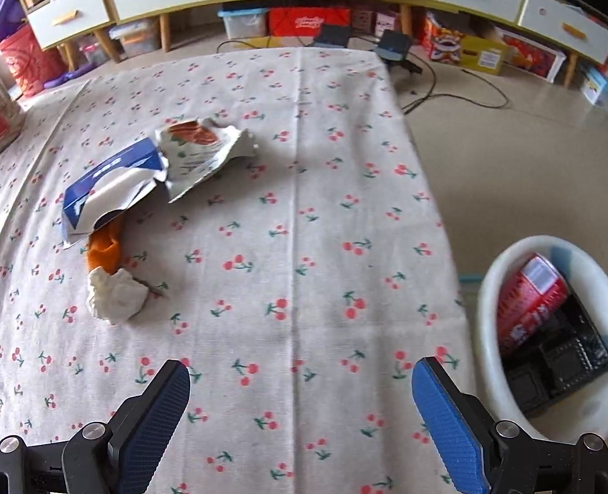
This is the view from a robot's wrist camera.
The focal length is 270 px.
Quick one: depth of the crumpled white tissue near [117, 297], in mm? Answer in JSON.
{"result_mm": 183}
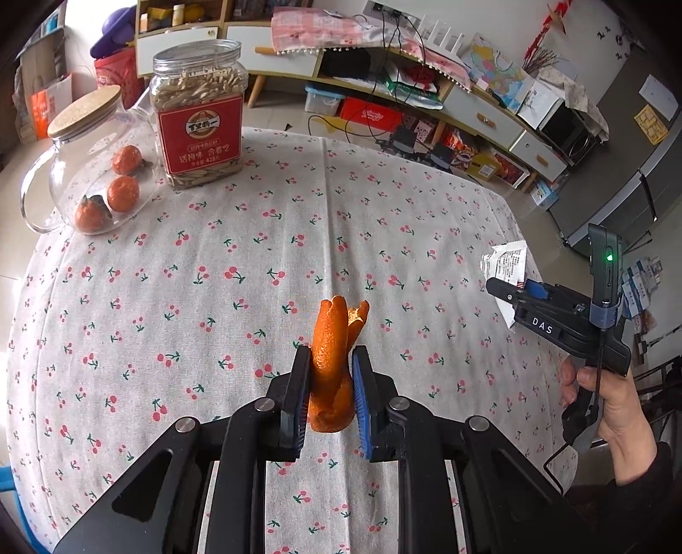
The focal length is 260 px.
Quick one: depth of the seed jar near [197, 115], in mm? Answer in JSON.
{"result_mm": 171}
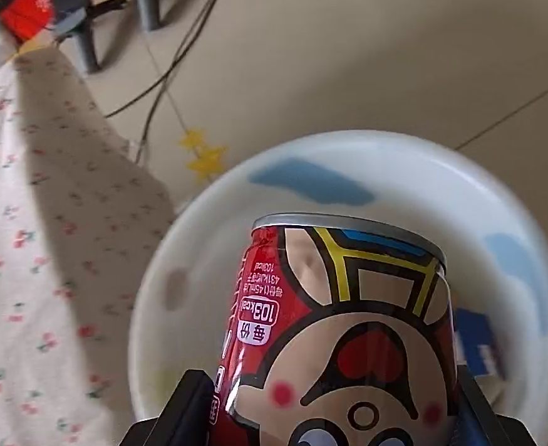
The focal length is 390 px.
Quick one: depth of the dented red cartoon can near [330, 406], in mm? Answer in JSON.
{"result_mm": 83}
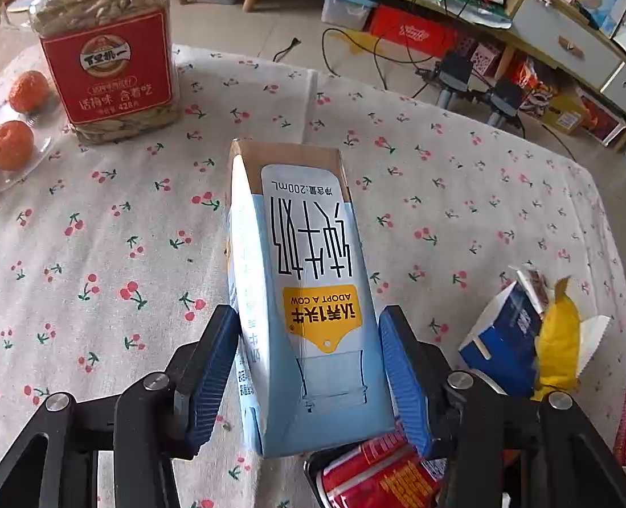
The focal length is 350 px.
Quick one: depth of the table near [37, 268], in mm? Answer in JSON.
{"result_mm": 169}
